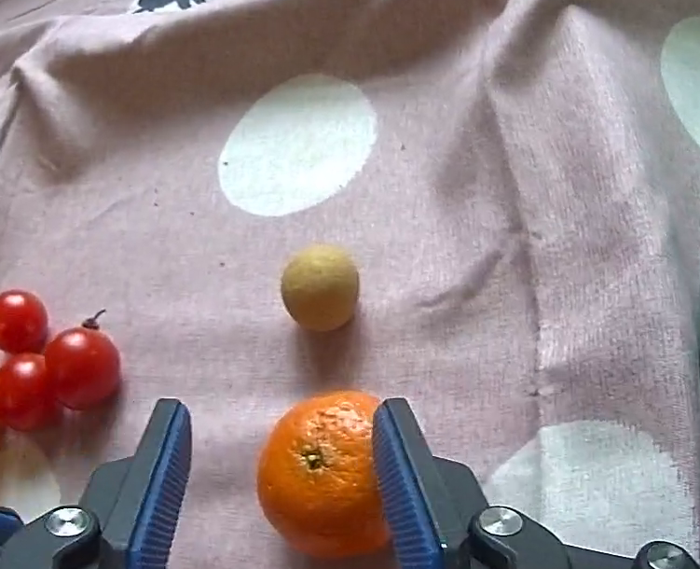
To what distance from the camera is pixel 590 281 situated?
14.9cm

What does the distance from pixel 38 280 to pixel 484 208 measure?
19.5cm

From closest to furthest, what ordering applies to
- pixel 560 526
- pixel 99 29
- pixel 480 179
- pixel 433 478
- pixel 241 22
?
pixel 433 478
pixel 560 526
pixel 480 179
pixel 241 22
pixel 99 29

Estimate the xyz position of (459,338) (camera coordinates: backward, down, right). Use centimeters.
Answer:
(-17.2, 1.6, 3.3)

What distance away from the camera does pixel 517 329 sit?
0.534ft

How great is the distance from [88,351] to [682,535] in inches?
7.35

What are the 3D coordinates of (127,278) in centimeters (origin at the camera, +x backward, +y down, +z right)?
(-22.4, -0.2, -9.1)

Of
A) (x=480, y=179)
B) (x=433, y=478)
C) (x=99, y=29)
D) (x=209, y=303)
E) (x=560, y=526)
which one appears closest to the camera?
(x=433, y=478)

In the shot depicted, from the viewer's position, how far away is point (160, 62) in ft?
0.828

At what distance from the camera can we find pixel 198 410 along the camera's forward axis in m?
0.187

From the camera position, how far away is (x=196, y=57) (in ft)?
0.822

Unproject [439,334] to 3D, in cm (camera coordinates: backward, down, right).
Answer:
(-17.5, 1.5, 2.8)

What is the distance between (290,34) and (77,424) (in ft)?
0.619

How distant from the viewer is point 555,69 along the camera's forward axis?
182 millimetres

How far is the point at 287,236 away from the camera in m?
0.213

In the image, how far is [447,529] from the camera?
0.271 feet

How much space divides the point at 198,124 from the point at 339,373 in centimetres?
14.3

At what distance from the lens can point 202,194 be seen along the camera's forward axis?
23.4cm

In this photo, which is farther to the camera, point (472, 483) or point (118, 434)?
point (118, 434)

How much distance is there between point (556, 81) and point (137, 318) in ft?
0.584

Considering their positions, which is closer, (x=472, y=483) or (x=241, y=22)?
(x=472, y=483)

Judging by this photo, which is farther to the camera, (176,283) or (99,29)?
(99,29)

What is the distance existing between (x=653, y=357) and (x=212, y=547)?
137 mm
